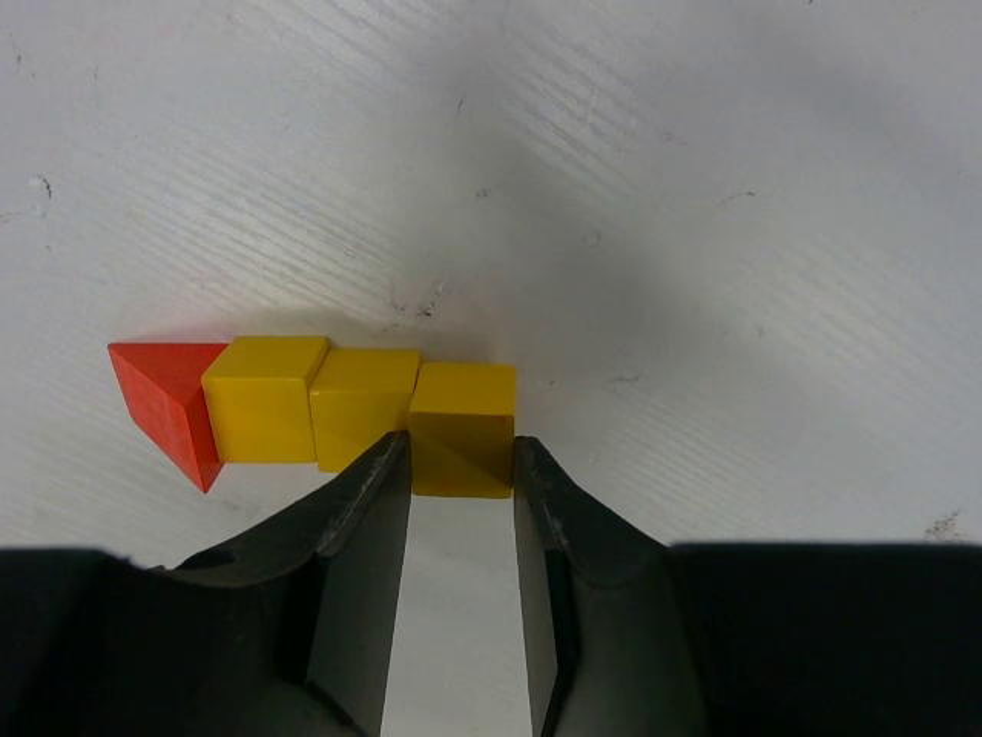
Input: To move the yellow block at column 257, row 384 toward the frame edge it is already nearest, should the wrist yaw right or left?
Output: right
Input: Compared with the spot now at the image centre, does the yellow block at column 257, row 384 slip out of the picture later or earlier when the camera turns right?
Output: earlier
